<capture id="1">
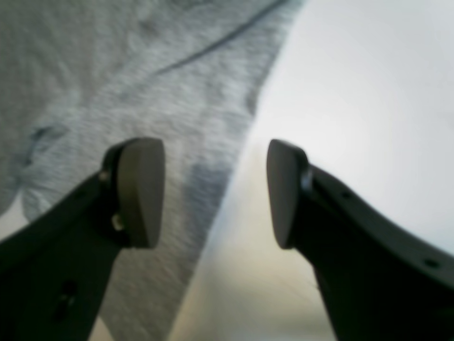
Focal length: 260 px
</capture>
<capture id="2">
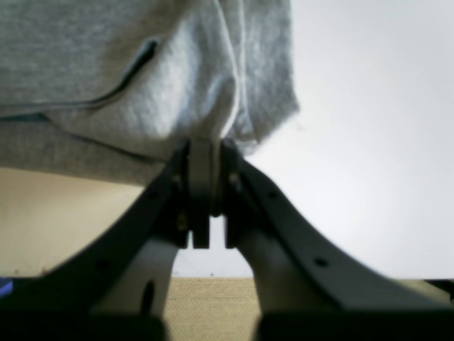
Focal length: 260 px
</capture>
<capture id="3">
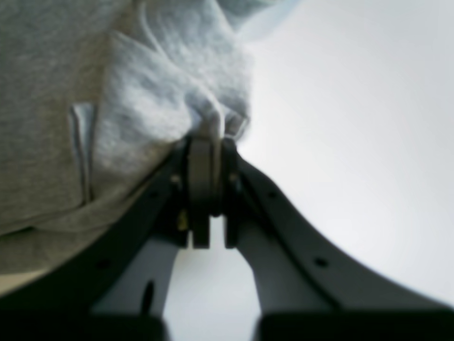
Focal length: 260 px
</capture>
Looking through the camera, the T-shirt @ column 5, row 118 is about 12.0 centimeters away.
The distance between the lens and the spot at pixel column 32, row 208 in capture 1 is 22.4 centimeters.
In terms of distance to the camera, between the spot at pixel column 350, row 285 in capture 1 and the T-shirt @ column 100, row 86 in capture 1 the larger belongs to the T-shirt @ column 100, row 86 in capture 1.
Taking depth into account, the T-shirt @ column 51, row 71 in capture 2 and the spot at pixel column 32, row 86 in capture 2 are 1.2 centimeters apart.
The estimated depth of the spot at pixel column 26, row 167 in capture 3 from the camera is 12.1 centimeters.
